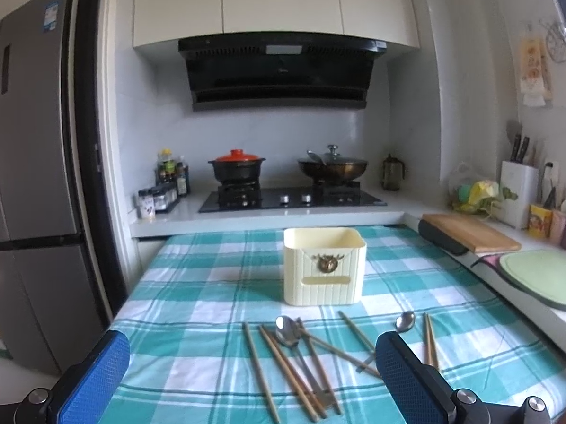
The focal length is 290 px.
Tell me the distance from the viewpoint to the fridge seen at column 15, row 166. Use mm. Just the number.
844
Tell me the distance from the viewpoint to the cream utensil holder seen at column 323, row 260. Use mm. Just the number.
530
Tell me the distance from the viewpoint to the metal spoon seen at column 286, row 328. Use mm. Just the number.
479
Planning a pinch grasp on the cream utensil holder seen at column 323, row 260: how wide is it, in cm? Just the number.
15.9
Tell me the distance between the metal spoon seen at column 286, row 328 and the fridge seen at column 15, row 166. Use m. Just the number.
1.153
